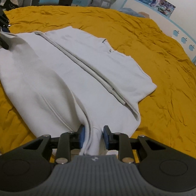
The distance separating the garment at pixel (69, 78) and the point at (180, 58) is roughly 132.7 centimeters.
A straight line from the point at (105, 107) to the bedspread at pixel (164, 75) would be 51.0 centimeters long.
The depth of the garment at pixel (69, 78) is 28.1 centimeters.
